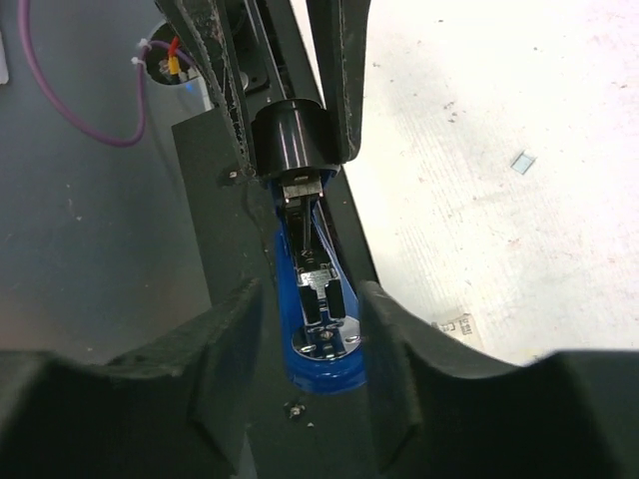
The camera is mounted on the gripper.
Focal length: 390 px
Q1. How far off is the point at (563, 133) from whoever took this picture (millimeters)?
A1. 358 mm

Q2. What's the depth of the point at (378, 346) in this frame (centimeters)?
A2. 10.9 cm

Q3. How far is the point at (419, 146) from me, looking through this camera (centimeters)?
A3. 38.4 cm

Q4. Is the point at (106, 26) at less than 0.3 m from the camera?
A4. nope

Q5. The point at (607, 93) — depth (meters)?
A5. 0.357 m

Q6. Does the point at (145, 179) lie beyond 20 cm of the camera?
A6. yep

